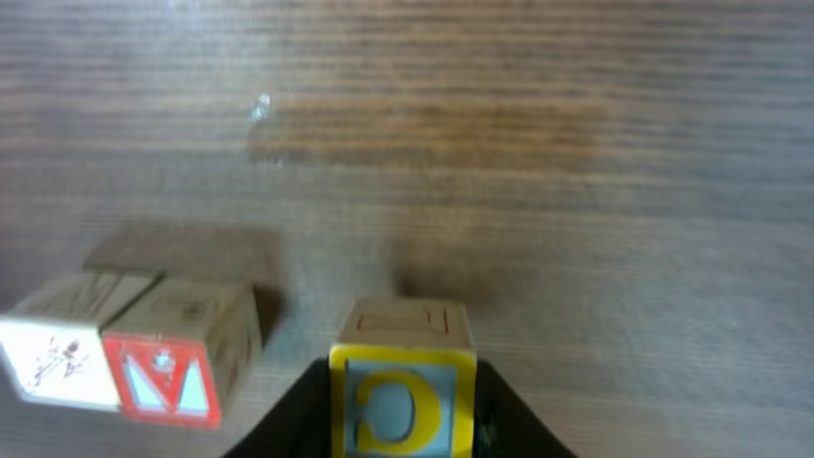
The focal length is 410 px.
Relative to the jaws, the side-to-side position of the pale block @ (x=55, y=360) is 9 cm to the left.
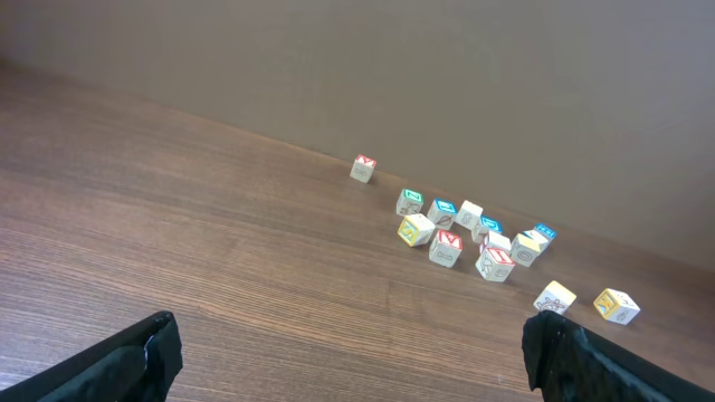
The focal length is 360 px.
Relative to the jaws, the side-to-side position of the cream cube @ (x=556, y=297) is 23 cm to the right.
